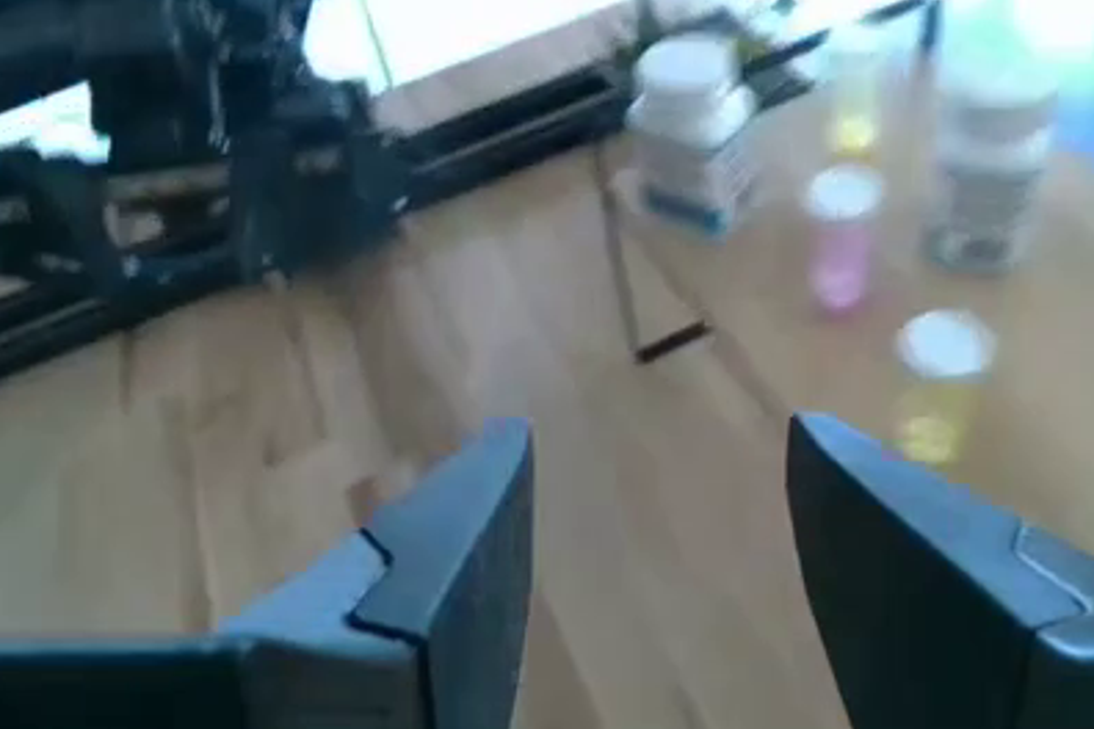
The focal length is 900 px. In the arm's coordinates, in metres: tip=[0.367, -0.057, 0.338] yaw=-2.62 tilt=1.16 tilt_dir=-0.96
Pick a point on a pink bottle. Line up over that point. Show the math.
Pink bottle: at (843, 189)
Where the gripper would land: below the picture
Gap right in the picture ≈ 0.061 m
Gap up in the picture ≈ 0.204 m
Picture right, in the arm's axes = (cos(yaw), sin(yaw)) = (cos(-2.62), sin(-2.62)) = (-0.867, -0.498)
Picture up, in the arm's axes = (-sin(yaw), cos(yaw)) = (0.498, -0.867)
Move = gap right * picture right + gap up * picture up = 0.061 * (-0.867, -0.498) + 0.204 * (0.498, -0.867) = (0.049, -0.207) m
Goal = tip + move = (0.367, -0.057) + (0.049, -0.207) = (0.416, -0.264) m
Distance to move = sqrt(0.049^2 + (-0.207)^2) = 0.213 m
Already lined up (within 0.02 m)? 0.213 >= 0.02, so no
